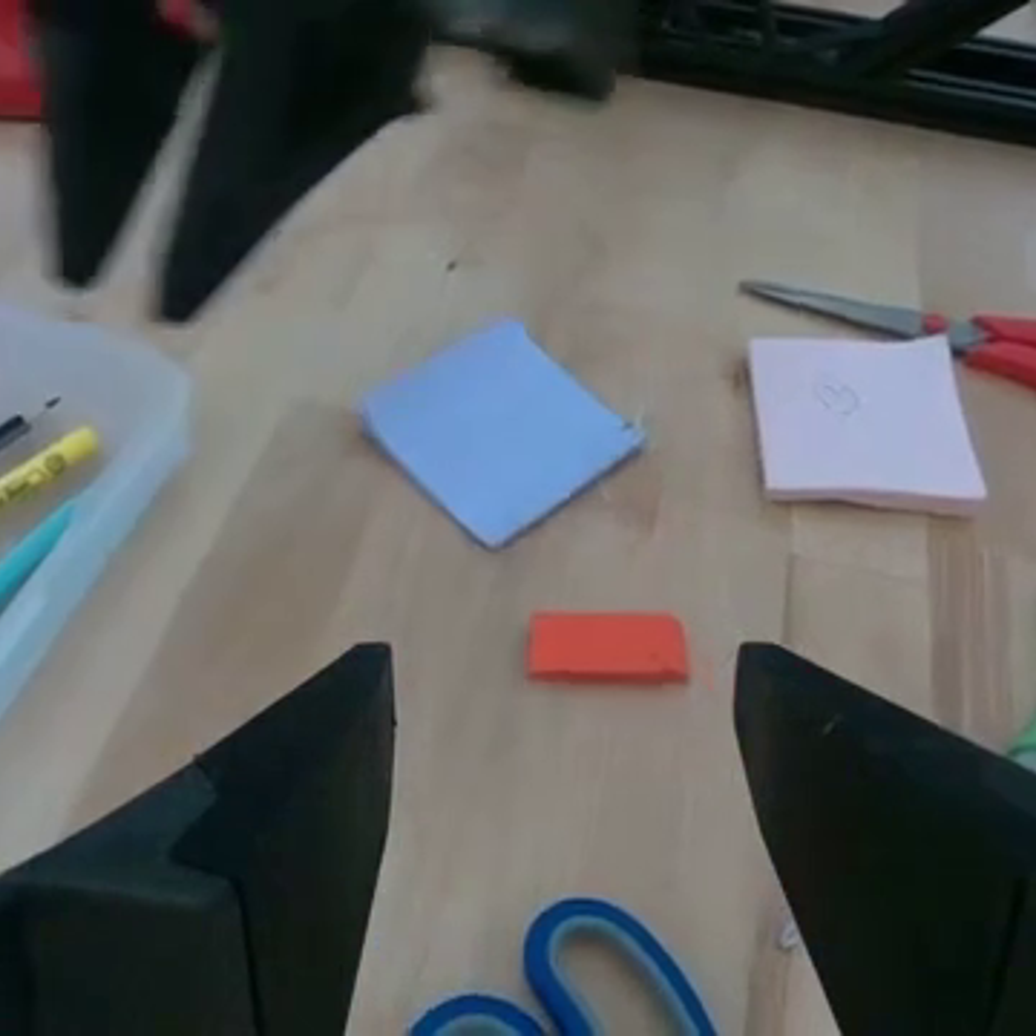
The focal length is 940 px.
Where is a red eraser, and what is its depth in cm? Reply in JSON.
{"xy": [588, 646], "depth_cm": 28.5}
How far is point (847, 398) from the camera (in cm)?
34.6
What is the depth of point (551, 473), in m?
0.328
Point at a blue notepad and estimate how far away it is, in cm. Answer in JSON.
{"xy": [487, 421], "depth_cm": 34.0}
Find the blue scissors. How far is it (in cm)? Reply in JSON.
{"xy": [628, 933], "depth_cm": 23.3}
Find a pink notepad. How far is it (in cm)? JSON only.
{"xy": [859, 407], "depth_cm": 34.3}
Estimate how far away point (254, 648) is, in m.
0.286
